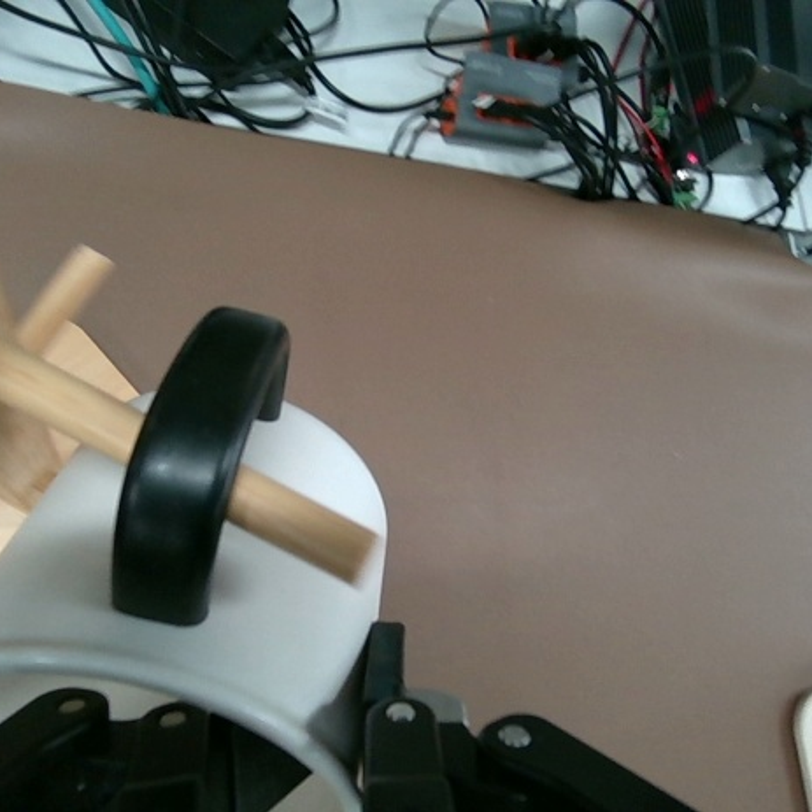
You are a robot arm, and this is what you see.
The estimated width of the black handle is 0.6 in.
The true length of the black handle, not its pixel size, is 2.2 in.
